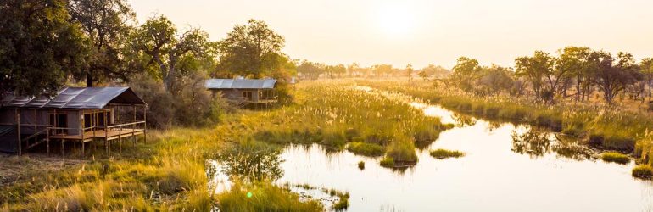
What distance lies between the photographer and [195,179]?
39.2 ft

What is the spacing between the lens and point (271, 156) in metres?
17.1

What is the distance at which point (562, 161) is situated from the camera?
16.8m

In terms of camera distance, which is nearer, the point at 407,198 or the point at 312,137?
the point at 407,198

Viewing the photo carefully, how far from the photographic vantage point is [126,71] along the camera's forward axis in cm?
2464

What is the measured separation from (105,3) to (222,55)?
29.4 m

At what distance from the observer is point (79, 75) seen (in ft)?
68.5

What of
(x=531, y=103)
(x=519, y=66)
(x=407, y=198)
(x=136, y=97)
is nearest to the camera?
(x=407, y=198)

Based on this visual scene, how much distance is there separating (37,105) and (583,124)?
88.7 feet

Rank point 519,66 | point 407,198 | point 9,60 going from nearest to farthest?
1. point 407,198
2. point 9,60
3. point 519,66

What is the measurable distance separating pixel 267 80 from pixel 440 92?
2032cm

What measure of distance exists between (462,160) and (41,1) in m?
18.3

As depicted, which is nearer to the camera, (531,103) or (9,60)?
(9,60)

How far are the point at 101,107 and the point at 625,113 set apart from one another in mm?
28910

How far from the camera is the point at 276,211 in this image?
952cm

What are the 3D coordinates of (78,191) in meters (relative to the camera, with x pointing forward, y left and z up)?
(10.05, 6.23, -2.14)

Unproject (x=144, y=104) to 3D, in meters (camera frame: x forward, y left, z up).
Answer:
(18.67, 8.49, 0.06)

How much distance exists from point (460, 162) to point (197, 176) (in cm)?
1059

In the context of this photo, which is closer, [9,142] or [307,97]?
[9,142]

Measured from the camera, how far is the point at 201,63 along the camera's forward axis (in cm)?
3559

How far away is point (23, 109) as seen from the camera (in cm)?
1678

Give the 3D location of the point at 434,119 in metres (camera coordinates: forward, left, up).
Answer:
(25.69, -6.94, -0.84)

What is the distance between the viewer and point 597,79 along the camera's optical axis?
4031cm
